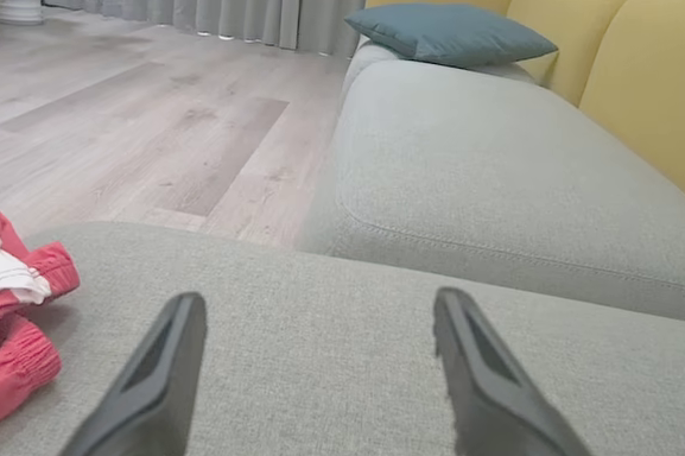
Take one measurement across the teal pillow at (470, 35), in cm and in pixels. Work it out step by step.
Actual span ~ 54.4 cm
Opposite edges: (359, 33), (543, 37)
Span in the image = sqrt((543 - 359)**2 + (37 - 33)**2) = 184 px
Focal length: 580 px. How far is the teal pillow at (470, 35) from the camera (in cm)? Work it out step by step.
Depth = focal length * actual span / span in the image = 580 * 54.4 / 184 = 171.5 cm
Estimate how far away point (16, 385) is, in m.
0.27
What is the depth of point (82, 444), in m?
0.07
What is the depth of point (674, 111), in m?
1.06
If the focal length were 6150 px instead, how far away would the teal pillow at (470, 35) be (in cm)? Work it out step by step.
Depth = focal length * actual span / span in the image = 6150 * 54.4 / 184 = 1818.3 cm
